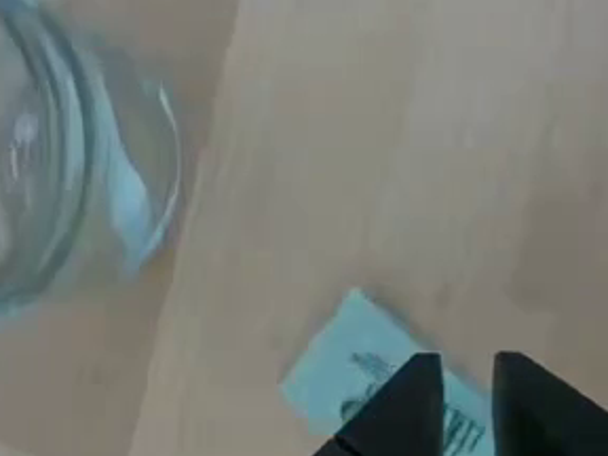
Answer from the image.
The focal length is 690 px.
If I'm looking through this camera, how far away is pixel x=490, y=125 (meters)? 0.16 m
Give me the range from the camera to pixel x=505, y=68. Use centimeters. 16 cm
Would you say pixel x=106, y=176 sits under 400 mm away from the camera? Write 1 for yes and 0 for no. 1
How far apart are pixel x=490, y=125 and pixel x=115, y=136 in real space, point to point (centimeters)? 9 cm
